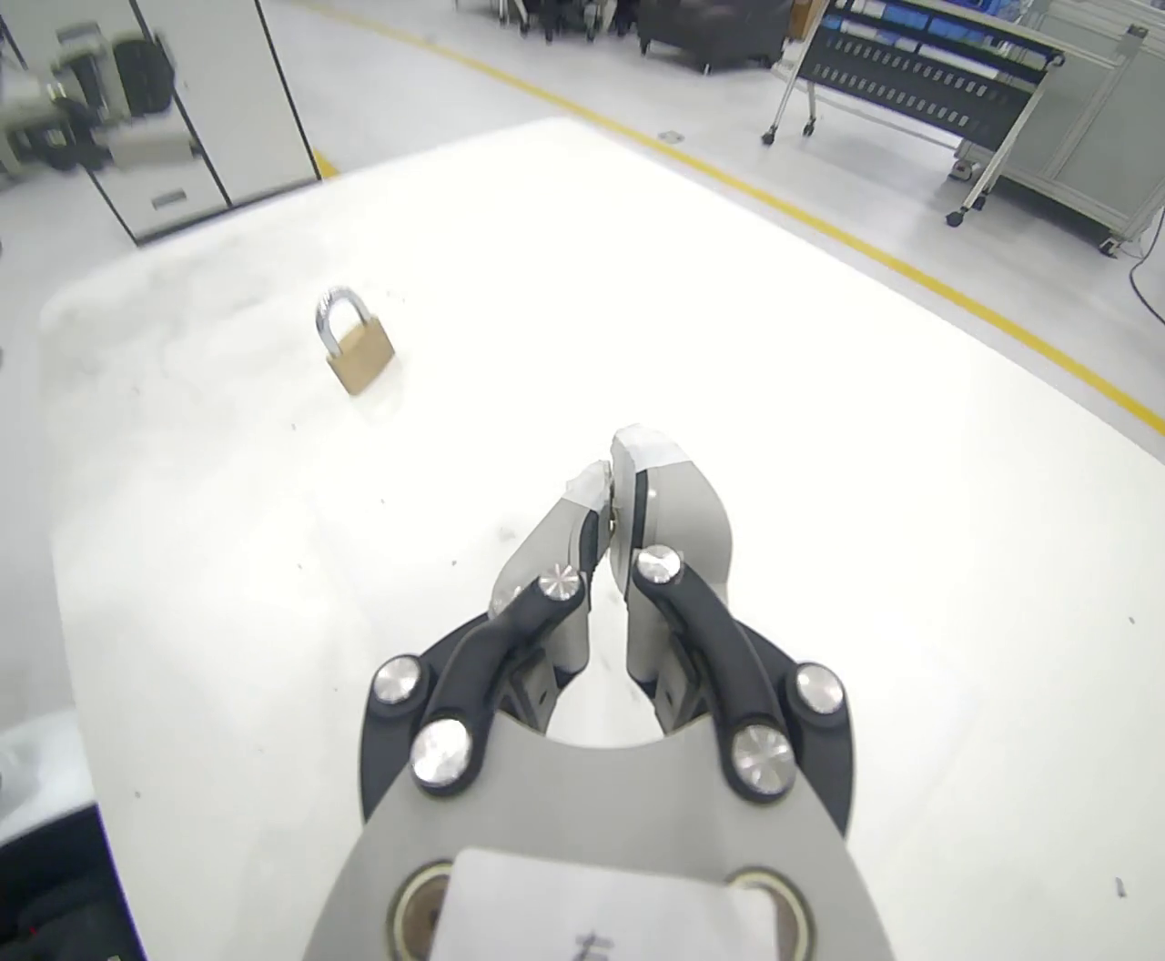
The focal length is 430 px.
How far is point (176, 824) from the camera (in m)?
0.15
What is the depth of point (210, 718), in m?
0.18
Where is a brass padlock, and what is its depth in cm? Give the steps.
Position in the image: (361, 351)
Edge pixels: (327, 351), (378, 320)
Size in the image = √((378 − 327)² + (351 − 320)²) = 60 px
Real size ≈ 3.8 cm
Depth = focal length × real size ÷ size in the image = 430 × 3.8 ÷ 60 = 27.2 cm
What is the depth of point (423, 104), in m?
2.60
